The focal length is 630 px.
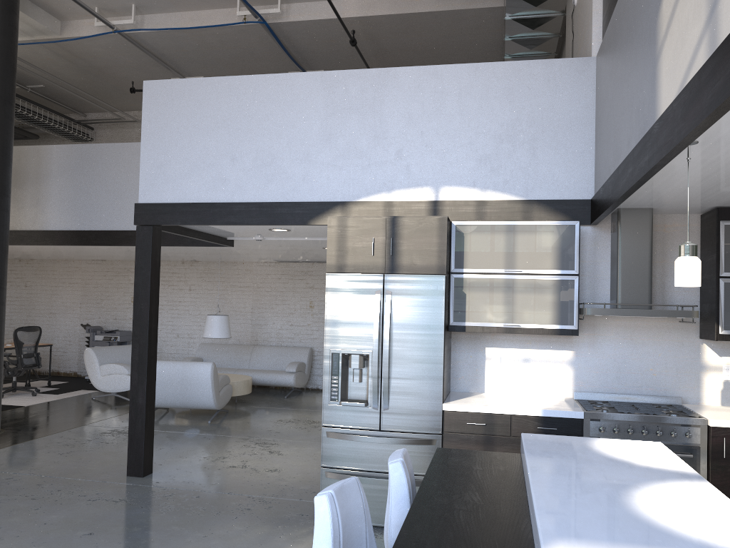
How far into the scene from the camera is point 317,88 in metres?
5.30

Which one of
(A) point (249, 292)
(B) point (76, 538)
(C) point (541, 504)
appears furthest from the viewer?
(A) point (249, 292)

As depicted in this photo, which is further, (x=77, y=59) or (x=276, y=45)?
(x=77, y=59)

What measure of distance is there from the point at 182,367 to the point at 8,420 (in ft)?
7.32

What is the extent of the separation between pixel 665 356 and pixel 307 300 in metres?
7.47

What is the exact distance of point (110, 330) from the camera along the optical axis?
12.2m

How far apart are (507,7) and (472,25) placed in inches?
42.0

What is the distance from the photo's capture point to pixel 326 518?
2006 millimetres

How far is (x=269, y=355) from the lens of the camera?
11.1 meters

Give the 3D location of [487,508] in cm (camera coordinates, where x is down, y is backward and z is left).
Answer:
(76, -214, -41)

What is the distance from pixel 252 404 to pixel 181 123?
5.12 m

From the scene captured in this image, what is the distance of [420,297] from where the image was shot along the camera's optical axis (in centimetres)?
437

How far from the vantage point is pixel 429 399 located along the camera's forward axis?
434 centimetres

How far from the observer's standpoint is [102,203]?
794 centimetres

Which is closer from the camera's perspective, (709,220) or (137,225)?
(709,220)

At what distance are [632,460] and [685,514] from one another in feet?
2.20

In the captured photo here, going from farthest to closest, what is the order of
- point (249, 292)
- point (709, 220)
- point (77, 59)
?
point (249, 292) → point (77, 59) → point (709, 220)

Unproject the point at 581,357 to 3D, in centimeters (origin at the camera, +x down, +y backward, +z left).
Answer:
(56, -479, -164)

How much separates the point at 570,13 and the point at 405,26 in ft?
7.86

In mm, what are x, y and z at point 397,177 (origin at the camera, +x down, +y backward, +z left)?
(-864, -5132, -263)

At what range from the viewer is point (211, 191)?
17.9 feet

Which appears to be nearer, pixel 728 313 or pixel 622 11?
pixel 622 11

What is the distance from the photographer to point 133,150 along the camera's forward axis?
7.87 meters
